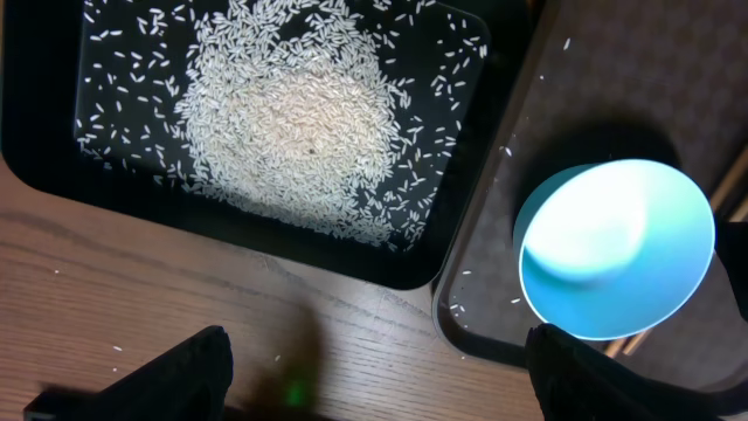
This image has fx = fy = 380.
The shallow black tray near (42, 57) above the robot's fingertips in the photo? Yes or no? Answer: yes
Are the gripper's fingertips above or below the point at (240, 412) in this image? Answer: above
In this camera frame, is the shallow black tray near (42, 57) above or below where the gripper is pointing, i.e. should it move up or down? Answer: up
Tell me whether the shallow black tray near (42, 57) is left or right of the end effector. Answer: left
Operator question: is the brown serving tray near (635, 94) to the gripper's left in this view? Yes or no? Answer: no
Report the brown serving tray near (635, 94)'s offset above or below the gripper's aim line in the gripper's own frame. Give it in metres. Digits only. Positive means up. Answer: 0.032
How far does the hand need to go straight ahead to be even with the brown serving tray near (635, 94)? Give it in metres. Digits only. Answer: 0.188
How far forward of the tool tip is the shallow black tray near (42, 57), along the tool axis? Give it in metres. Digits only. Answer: 0.168
